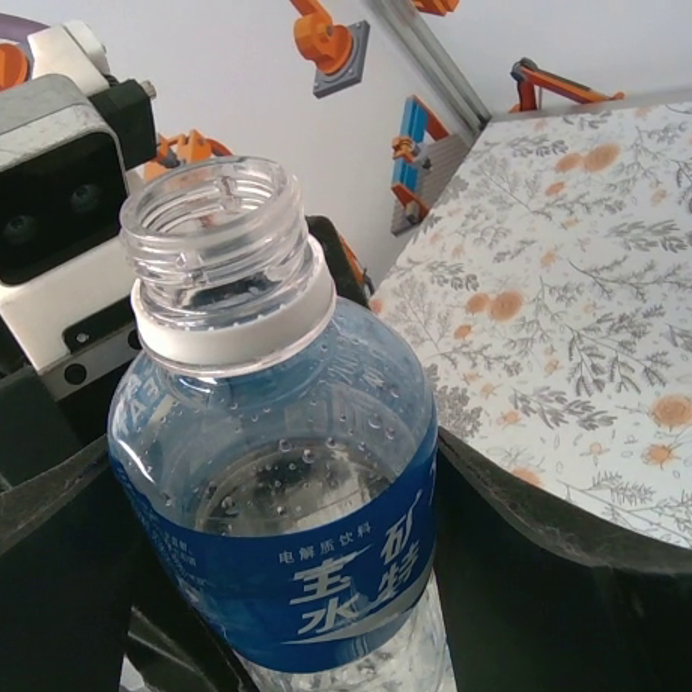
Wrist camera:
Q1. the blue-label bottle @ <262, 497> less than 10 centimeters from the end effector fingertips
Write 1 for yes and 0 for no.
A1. 1

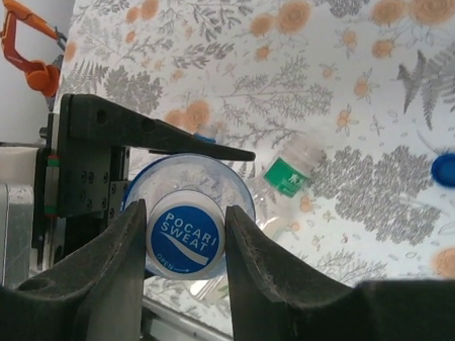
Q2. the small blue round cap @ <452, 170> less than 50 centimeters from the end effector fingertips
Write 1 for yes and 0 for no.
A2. 1

